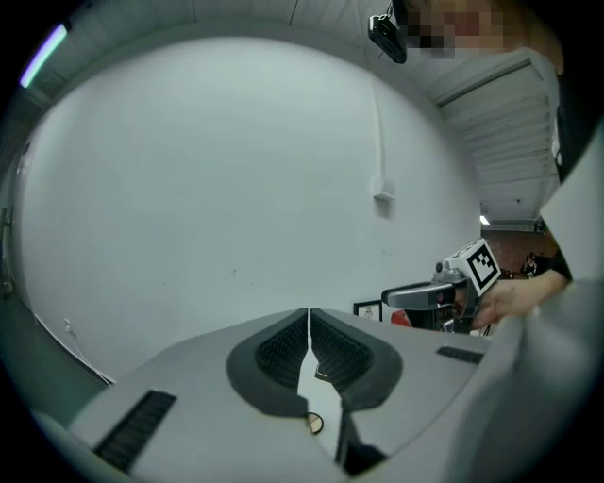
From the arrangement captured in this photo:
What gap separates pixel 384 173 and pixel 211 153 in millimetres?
671

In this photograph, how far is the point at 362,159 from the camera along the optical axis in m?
0.511

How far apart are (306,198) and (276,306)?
0.373m

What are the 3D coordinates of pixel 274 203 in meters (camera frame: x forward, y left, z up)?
(0.430, 0.095, 0.118)

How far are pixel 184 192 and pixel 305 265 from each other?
17.85 inches

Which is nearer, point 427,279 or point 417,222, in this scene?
point 417,222

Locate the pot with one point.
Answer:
[313,424]

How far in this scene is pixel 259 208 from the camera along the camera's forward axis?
418 mm

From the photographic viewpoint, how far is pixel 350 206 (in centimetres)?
50.4

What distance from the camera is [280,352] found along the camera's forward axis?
0.229 ft

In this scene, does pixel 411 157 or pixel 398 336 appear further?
pixel 411 157

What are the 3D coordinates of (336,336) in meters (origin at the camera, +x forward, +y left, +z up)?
(0.076, -0.019, -0.058)

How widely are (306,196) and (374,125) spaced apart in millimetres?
519

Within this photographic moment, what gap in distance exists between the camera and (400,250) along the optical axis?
588mm

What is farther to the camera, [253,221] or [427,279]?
[427,279]

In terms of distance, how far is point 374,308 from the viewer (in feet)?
1.778

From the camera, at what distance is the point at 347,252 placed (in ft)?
1.672

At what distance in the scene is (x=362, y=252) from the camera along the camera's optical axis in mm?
528
